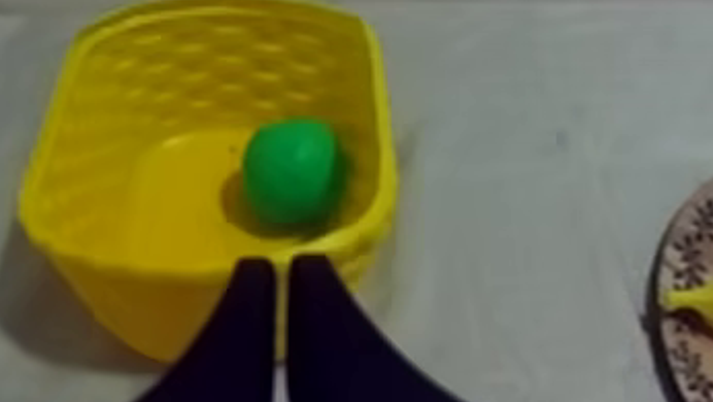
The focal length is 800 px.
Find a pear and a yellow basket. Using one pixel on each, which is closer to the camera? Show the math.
Pear: pixel (293, 170), depth ≈ 48.2 cm
Yellow basket: pixel (114, 151), depth ≈ 53.4 cm
Compare the depths: 48.2 < 53.4
Closer to the camera: pear
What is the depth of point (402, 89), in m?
0.62
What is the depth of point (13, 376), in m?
0.44
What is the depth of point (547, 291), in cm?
46.1
